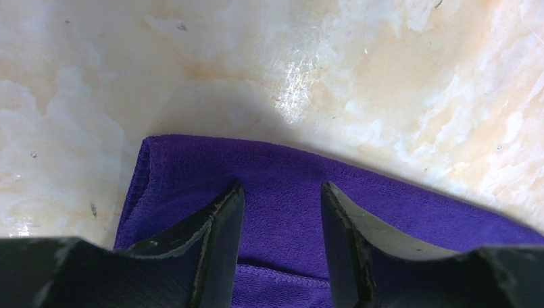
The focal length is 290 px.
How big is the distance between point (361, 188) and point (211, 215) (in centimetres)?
10.8

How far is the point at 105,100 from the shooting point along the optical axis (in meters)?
0.11

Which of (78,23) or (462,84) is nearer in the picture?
(78,23)

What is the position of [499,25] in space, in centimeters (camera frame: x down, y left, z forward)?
(-6.8, -12.0, 14.8)

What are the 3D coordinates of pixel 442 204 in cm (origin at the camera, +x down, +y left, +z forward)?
(3.8, -12.5, 21.0)

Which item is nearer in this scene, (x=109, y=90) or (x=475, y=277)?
(x=475, y=277)

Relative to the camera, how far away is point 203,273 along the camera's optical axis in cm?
7.5

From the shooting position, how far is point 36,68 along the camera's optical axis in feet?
0.34

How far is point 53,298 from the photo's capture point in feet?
0.10

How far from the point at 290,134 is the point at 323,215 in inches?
1.69

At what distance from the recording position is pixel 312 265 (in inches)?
7.73

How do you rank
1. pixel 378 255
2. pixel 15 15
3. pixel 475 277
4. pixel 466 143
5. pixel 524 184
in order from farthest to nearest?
1. pixel 524 184
2. pixel 466 143
3. pixel 15 15
4. pixel 378 255
5. pixel 475 277

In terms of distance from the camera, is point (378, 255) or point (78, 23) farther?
point (78, 23)

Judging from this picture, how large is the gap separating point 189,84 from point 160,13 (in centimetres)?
2.8

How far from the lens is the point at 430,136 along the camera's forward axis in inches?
6.88

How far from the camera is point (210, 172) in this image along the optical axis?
137 millimetres

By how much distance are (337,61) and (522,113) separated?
15.1 cm

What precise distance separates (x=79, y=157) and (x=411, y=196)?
0.625 ft

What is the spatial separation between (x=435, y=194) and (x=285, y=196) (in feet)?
0.38

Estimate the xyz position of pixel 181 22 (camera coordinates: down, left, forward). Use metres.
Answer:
(-0.048, 0.033, 0.108)

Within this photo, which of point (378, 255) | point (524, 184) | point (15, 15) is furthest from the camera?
point (524, 184)

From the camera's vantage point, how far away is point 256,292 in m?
0.19

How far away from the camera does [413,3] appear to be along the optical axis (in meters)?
0.13
